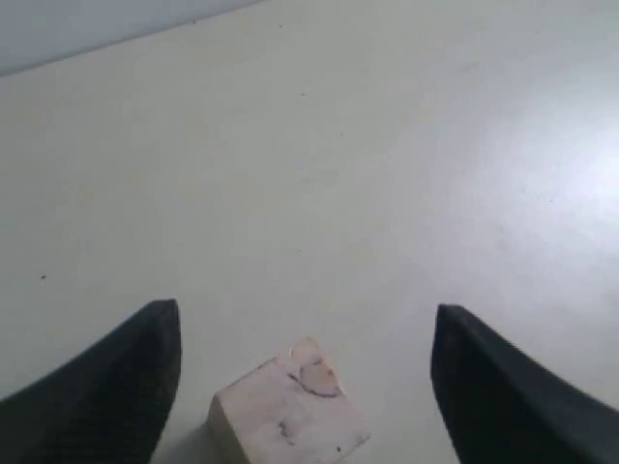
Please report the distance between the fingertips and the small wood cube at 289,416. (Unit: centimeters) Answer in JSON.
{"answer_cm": 4.3}
